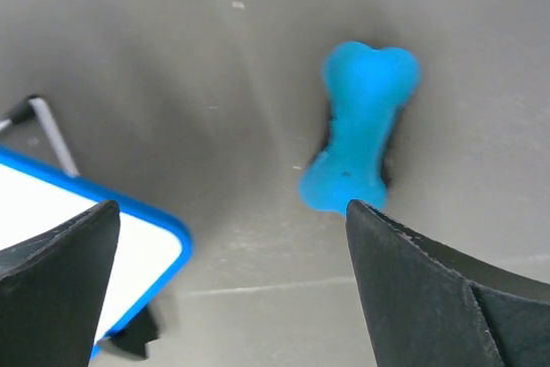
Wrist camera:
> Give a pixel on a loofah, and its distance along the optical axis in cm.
No loofah in view.
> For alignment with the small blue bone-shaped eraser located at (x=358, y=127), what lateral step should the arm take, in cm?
right 5.1
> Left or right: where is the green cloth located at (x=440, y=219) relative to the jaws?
Can't see any green cloth.
